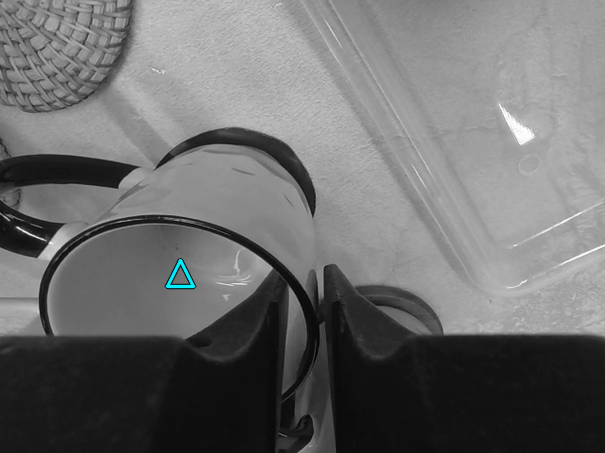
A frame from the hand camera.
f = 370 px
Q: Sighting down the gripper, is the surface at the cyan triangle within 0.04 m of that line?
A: No
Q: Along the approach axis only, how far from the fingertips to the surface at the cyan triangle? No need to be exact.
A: 0.02 m
